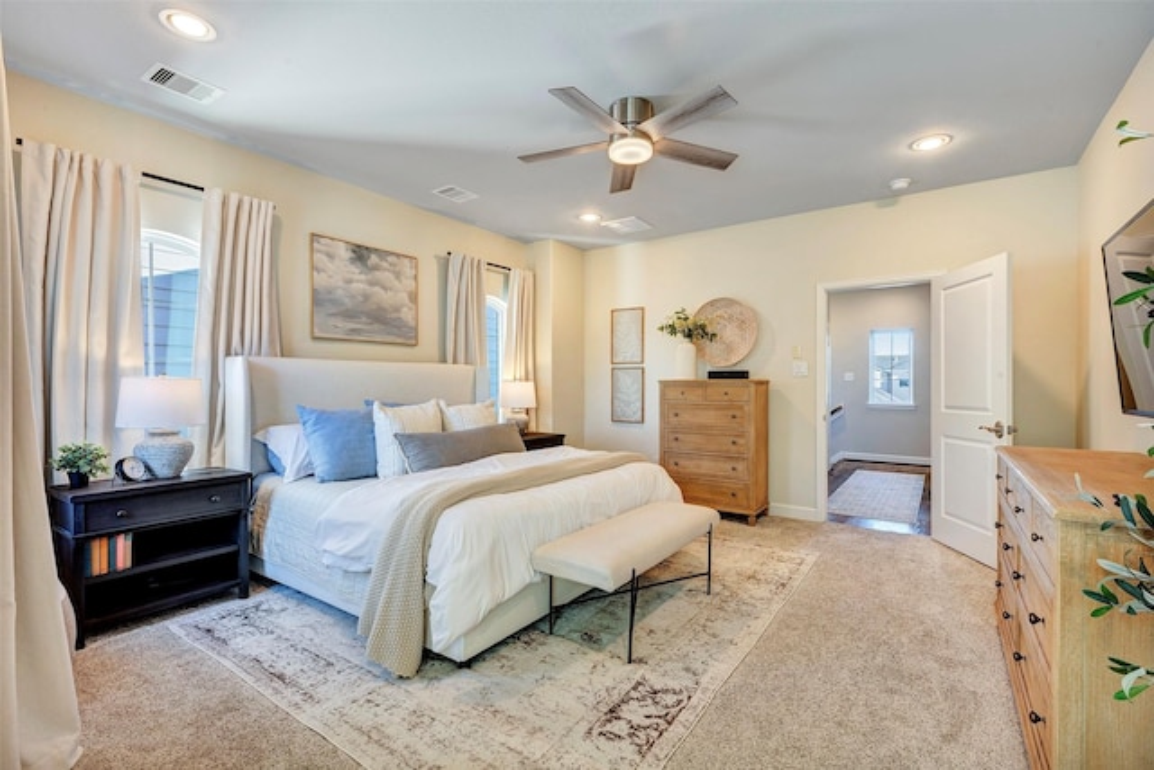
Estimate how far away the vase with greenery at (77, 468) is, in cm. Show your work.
Edge pixels: (52, 465), (109, 466)
Actual size ≈ 27.9 cm
Apparent size = sqrt((109 - 52)^2 + (466 - 465)^2) = 57 px
Focal length ≈ 530 px
Depth = focal length * actual size / apparent size = 530 * 27.9 / 57 = 259.4 cm
